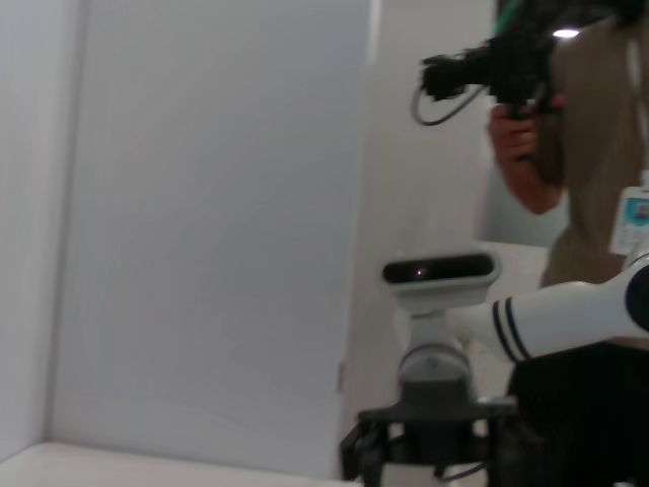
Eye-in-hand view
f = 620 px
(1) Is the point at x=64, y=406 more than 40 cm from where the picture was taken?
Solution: yes
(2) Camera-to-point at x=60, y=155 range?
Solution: 80 cm
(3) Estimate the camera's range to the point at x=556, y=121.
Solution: 90 cm
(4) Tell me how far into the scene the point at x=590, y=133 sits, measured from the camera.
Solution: 87 cm
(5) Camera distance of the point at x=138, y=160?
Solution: 84 cm
